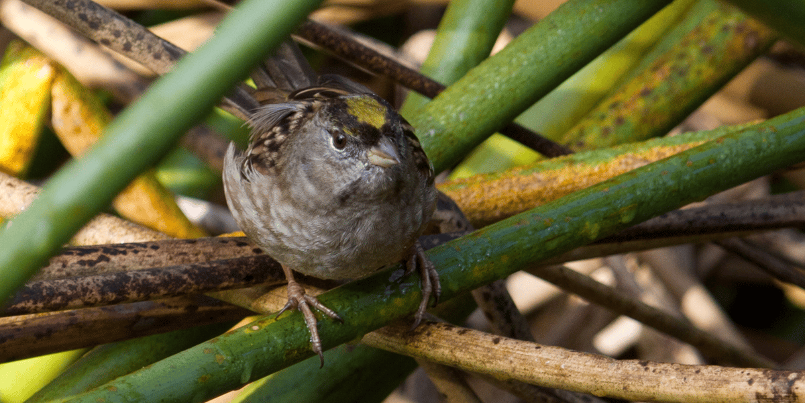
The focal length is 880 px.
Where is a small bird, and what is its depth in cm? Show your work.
Location: (331, 187)
Edge pixels: (276, 56), (416, 322)
Span in the image = √((416 − 276)² + (322 − 56)²) = 301 px
Actual span ≈ 9.2 cm
Depth = focal length × actual span ÷ span in the image = 880 × 9.2 ÷ 301 = 26.9 cm
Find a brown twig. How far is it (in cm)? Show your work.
Location: (407, 78)
Edge pixels: (301, 25), (569, 153)
Span in the image = √((569 − 301)² + (153 − 25)²) = 297 px
Actual span ≈ 12.4 cm
Depth = focal length × actual span ÷ span in the image = 880 × 12.4 ÷ 297 = 36.7 cm
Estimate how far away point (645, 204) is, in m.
0.271
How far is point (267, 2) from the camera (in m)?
0.155
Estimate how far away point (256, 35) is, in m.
0.154
